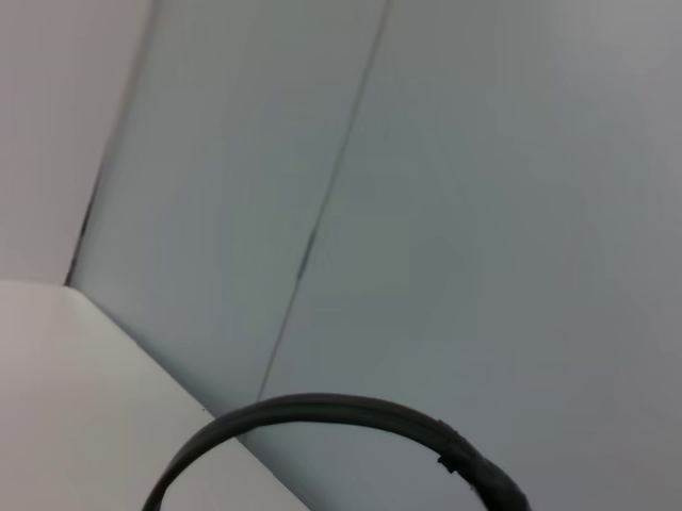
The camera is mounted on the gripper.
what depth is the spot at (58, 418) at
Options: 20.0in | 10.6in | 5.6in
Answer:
20.0in
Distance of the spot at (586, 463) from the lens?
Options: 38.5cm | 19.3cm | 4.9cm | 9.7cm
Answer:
38.5cm
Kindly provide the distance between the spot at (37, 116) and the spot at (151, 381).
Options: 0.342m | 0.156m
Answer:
0.342m
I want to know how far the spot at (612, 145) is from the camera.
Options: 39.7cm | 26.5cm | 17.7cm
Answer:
39.7cm
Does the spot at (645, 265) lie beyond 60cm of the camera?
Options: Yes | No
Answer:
No
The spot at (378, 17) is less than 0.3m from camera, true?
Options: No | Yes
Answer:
No
